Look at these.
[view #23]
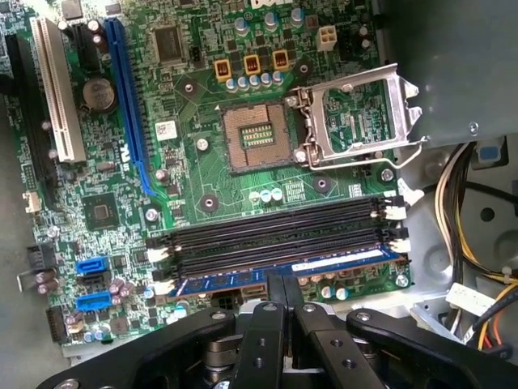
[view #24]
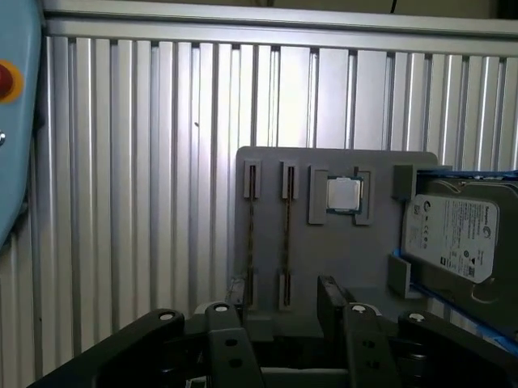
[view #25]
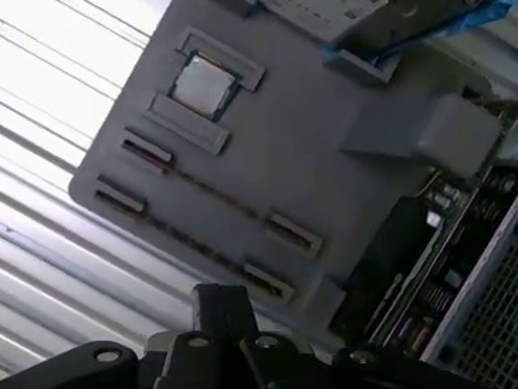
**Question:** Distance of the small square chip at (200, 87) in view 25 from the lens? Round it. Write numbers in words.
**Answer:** thirty-six centimetres

